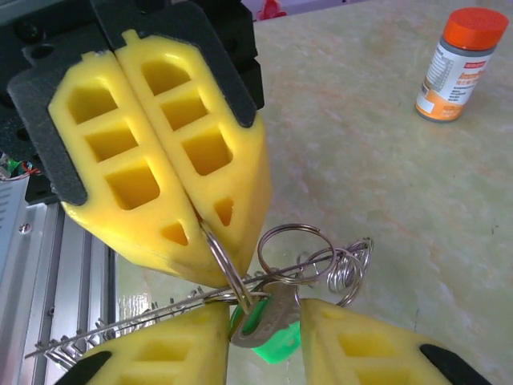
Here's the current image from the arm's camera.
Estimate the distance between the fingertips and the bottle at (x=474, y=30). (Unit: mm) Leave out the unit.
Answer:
338
